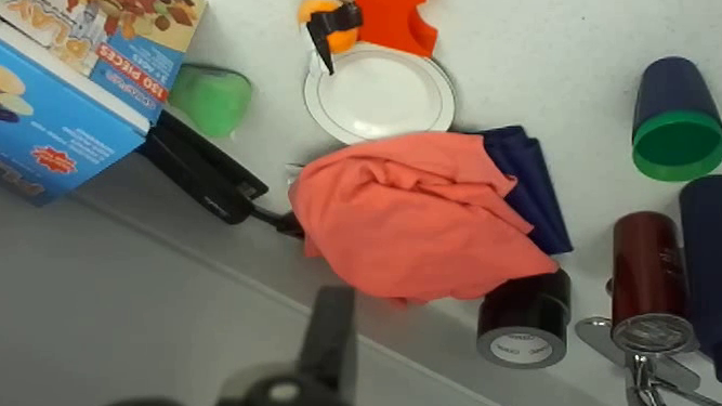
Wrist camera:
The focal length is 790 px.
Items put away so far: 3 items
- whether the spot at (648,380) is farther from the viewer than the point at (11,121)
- yes
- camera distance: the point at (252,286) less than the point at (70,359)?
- no
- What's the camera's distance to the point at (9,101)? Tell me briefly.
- Roughly 64.1 cm.
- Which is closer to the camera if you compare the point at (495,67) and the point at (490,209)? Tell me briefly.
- That would be the point at (495,67).
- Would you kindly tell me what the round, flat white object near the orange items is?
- It is a white plate with a thin dark line around its rim.
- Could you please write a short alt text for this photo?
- A robot's wrist camera looks down on a pale surface holding cloths, a plate, a cup, tape and a puzzle box.
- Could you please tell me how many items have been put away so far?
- 3 items
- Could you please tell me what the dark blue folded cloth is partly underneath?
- The coral-coloured cloth
